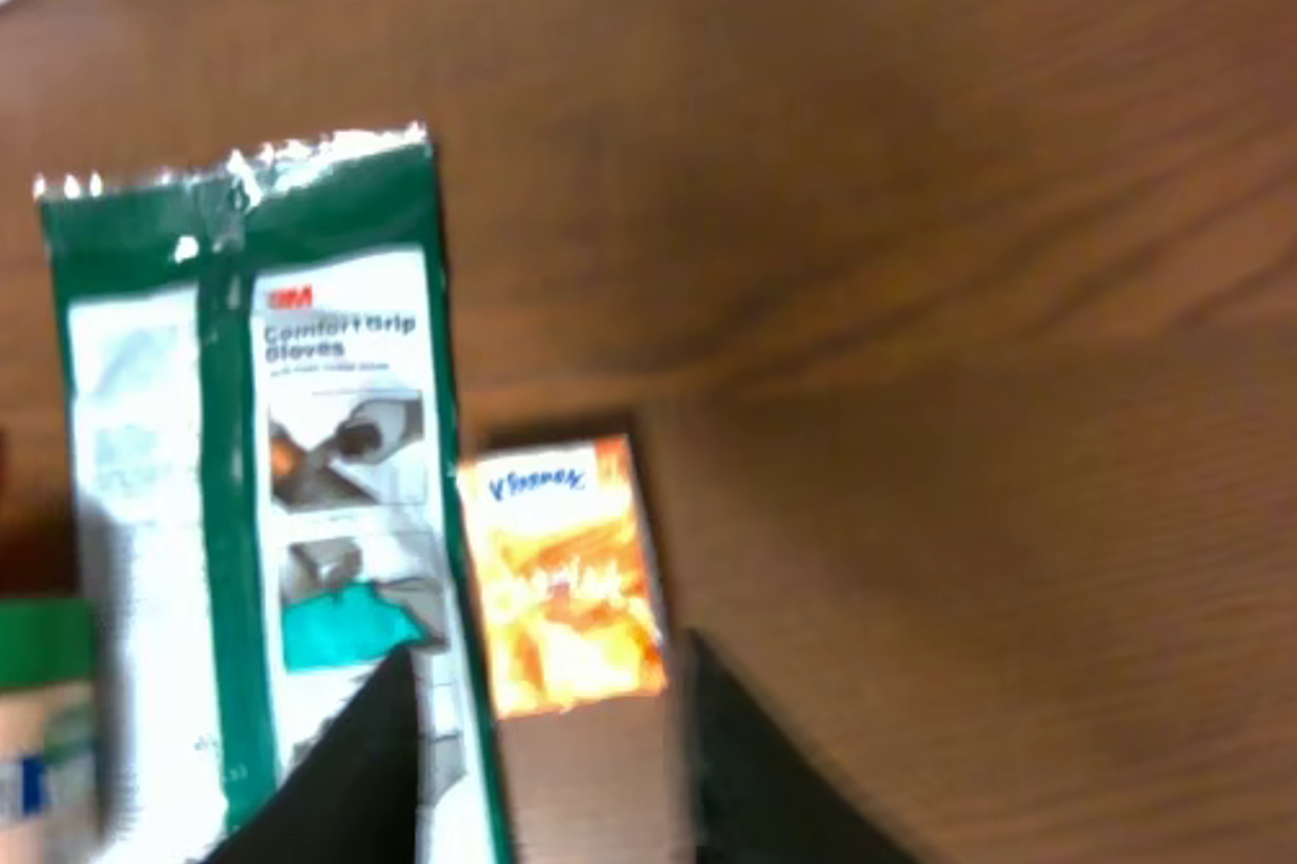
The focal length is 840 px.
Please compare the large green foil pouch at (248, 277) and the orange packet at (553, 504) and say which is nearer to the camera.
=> orange packet
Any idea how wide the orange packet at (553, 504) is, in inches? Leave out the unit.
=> 2.0
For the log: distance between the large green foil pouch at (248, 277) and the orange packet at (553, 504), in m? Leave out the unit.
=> 0.135
